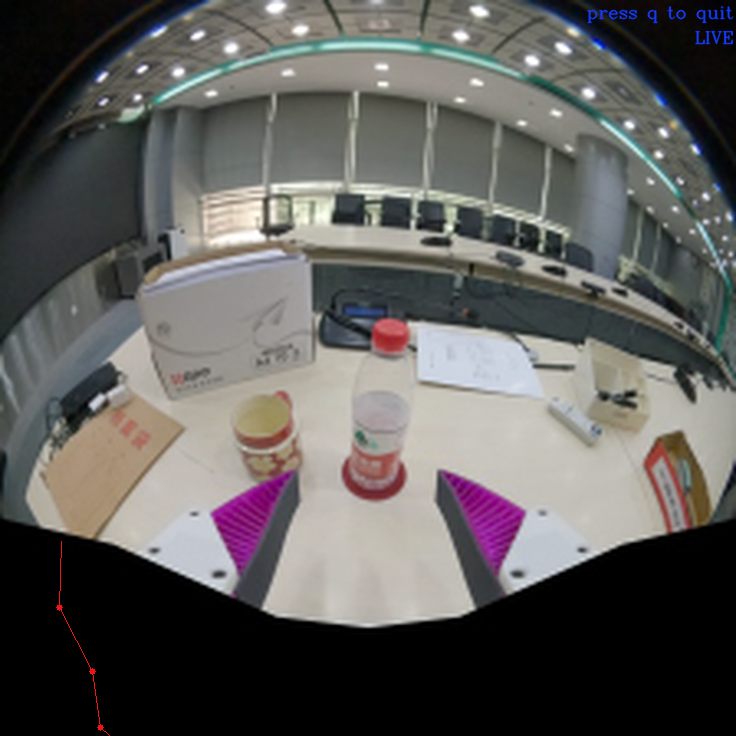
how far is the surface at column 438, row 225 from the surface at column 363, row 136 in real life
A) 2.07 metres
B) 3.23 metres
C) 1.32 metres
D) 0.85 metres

A) 2.07 metres

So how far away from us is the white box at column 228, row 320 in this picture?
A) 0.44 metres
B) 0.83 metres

A) 0.44 metres

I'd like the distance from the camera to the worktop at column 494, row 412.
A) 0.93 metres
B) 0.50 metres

B) 0.50 metres

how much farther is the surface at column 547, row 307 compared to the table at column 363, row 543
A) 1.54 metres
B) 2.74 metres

B) 2.74 metres

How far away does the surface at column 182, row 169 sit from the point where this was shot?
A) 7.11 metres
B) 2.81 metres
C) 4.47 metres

B) 2.81 metres

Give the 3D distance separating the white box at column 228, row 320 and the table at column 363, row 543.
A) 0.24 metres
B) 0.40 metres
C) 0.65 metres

B) 0.40 metres

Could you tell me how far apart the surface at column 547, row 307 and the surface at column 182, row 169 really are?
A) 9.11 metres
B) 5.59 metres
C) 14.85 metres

B) 5.59 metres

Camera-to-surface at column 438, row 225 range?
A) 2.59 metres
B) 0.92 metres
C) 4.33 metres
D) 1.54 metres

C) 4.33 metres

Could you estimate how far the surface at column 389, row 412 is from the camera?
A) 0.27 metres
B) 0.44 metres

A) 0.27 metres

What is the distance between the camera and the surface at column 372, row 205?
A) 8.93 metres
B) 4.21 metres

B) 4.21 metres

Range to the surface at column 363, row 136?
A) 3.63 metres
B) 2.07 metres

A) 3.63 metres

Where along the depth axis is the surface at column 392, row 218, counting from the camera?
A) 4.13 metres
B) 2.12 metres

A) 4.13 metres

